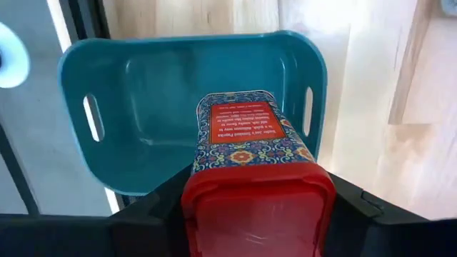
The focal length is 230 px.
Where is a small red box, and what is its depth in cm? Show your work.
Position in the image: (258, 199)
Opposite edges: (193, 173), (327, 173)
Size in pixels = 327 - 193 = 134 px
True size: about 4.1 cm
Depth = focal length * true size / size in pixels = 230 * 4.1 / 134 = 7.0 cm
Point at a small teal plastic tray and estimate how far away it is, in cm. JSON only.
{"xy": [148, 78], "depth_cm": 18.7}
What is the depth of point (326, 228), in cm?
7.5
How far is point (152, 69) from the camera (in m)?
0.184
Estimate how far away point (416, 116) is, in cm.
19.6
